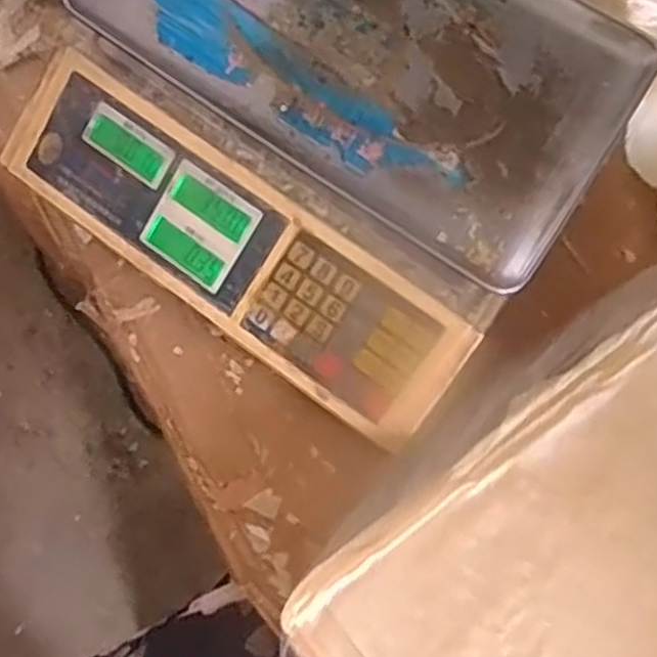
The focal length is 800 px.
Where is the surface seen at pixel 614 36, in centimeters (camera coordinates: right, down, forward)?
(19.5, -20.0, 54.3)

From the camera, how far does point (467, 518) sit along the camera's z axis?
476 millimetres

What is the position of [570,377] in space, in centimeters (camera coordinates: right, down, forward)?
(15.0, 2.9, 51.5)

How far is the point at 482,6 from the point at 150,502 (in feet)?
2.159

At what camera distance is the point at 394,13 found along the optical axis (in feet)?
1.732

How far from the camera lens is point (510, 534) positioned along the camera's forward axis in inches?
18.63

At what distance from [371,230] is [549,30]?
0.655ft

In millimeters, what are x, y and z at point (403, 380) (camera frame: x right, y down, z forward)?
(45, 30, 494)

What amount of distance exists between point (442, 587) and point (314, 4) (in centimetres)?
37.3

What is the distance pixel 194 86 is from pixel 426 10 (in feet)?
0.559

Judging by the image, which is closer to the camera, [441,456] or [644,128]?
[441,456]

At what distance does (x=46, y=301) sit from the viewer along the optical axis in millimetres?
1049

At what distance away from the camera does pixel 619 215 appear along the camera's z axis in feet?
2.058

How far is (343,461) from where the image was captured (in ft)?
1.705

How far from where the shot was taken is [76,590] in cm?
90.1

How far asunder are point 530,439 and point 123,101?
0.330 metres

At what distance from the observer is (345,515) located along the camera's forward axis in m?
0.504

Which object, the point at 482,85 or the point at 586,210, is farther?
the point at 586,210

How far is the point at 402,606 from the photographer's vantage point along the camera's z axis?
455 millimetres

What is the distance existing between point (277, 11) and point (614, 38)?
9.06 inches

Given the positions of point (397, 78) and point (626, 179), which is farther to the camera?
point (626, 179)
